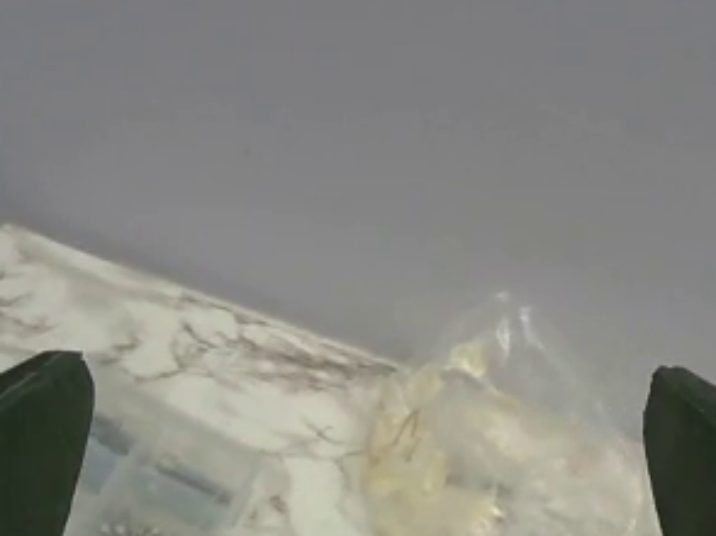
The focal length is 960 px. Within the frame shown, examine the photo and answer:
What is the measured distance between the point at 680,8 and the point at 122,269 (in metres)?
0.424

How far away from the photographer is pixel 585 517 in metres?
0.677

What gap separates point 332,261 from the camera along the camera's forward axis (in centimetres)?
69.2

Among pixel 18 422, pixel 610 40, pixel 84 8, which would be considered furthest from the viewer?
pixel 84 8

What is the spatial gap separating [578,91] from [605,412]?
0.888ft

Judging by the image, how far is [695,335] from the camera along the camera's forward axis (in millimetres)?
680

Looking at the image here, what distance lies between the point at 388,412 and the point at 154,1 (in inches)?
12.51

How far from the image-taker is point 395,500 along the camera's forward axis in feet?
2.061

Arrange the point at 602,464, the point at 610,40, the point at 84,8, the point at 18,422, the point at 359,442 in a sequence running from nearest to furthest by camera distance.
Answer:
the point at 18,422 < the point at 610,40 < the point at 84,8 < the point at 359,442 < the point at 602,464

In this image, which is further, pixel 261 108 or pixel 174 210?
pixel 174 210

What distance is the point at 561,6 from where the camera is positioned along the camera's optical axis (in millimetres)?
556

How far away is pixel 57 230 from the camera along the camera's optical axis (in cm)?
71.3

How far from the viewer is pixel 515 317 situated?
2.260 feet

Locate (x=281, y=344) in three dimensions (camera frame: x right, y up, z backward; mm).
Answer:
(-56, -57, -706)

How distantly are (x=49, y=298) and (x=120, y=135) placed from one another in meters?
0.122

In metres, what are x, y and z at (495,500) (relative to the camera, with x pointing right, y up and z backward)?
(0.096, -0.162, -0.659)

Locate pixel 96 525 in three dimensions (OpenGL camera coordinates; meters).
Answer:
(-0.146, -0.144, -0.538)

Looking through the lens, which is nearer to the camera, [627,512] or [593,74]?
[593,74]

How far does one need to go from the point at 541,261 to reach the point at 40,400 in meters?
0.559

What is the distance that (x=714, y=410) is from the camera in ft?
0.386

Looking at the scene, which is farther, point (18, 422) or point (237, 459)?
point (237, 459)

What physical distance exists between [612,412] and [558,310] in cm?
10.9

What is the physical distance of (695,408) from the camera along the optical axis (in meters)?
0.122
